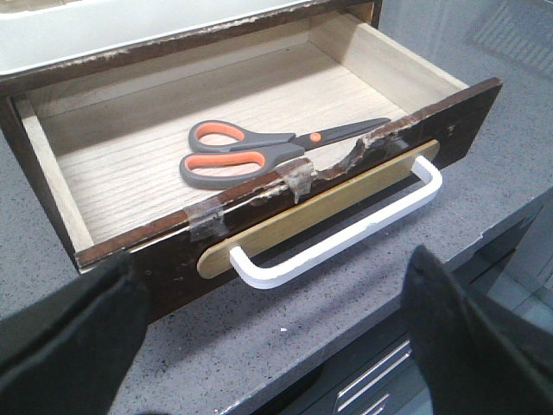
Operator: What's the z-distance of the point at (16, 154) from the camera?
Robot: 30.6 centimeters
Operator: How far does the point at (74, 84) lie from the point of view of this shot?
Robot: 37.5 centimeters
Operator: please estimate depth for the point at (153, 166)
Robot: 34.6 centimeters
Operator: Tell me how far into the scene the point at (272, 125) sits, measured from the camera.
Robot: 38.5 centimeters
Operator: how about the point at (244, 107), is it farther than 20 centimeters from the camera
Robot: Yes
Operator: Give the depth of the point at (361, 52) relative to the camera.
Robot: 42.9 centimeters
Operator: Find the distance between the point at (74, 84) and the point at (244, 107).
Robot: 15.0 centimeters
